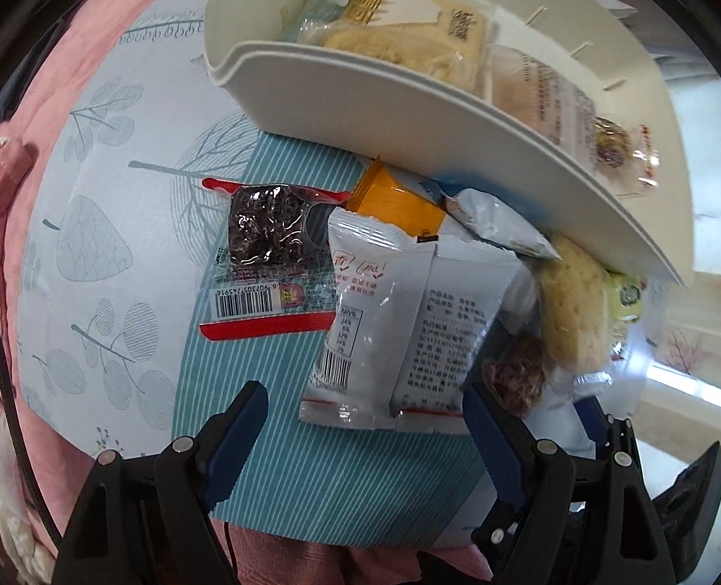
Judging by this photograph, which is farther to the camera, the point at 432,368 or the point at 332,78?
the point at 432,368

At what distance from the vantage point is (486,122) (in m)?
0.079

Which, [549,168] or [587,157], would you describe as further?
[587,157]

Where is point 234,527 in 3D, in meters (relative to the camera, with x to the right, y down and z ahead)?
(-0.098, 0.178, 0.156)

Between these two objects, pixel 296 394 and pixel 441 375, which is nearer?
pixel 441 375

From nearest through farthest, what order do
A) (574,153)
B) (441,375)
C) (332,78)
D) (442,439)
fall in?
(332,78) < (441,375) < (574,153) < (442,439)

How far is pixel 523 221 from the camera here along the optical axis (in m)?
0.125

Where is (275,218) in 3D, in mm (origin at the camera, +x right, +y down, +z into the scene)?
(-41, -36, 135)

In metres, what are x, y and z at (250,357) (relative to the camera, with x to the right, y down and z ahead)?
(-0.061, 0.035, 0.151)

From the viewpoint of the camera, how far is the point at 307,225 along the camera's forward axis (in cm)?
13.9

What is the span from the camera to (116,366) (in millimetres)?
138

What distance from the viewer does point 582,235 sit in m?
0.134

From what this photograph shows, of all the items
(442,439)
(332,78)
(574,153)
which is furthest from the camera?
(442,439)

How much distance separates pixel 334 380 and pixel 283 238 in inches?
2.80

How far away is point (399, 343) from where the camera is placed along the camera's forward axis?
0.107 metres

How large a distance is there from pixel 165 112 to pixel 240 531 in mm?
302

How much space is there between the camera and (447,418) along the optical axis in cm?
13.5

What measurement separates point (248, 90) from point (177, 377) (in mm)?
156

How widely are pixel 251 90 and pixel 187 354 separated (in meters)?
0.140

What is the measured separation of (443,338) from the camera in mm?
107

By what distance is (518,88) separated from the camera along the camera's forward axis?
0.411ft

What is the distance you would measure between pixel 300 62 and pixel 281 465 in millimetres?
204

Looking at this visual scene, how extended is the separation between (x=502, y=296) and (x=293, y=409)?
126mm
